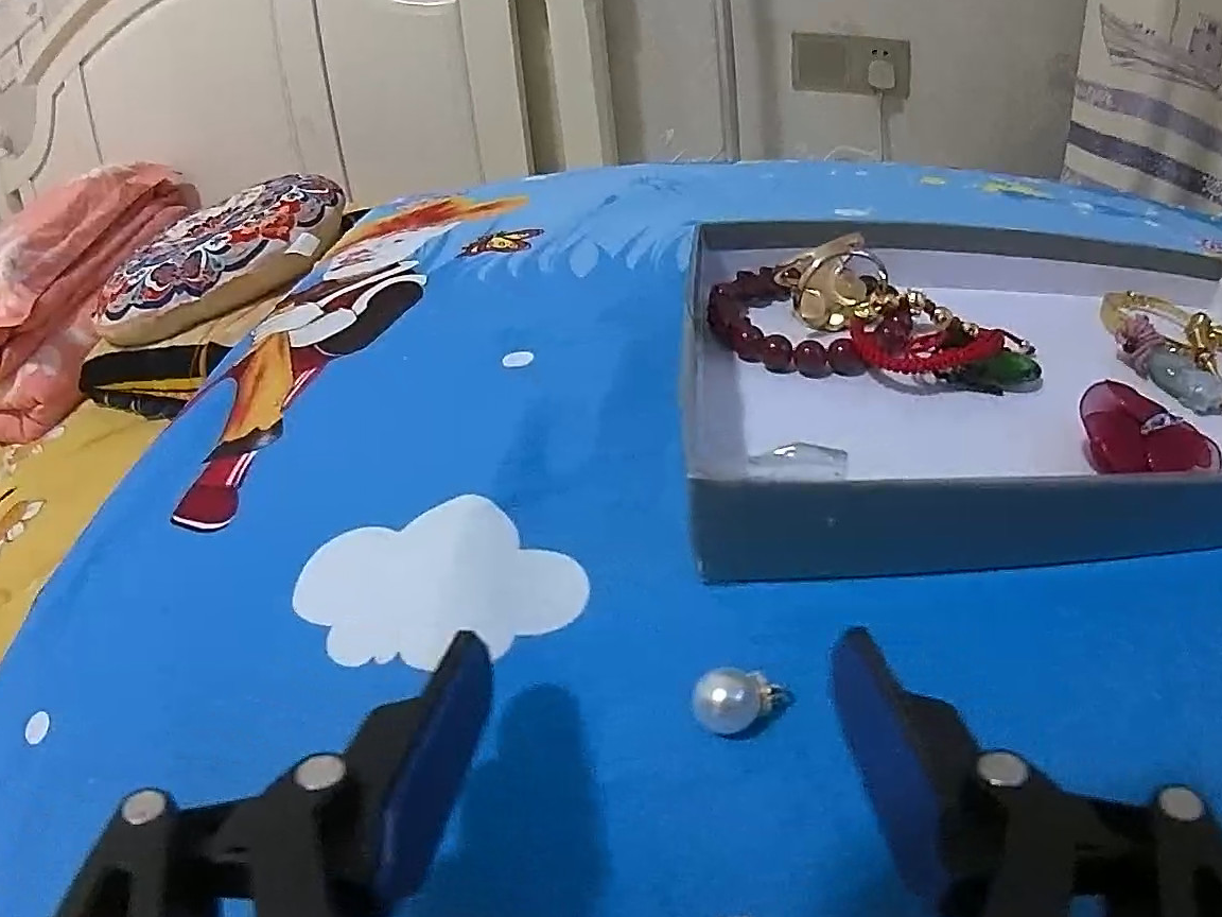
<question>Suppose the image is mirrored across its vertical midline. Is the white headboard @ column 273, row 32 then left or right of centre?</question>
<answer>Right.</answer>
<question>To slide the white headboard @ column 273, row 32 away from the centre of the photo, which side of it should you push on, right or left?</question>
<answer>Right.</answer>
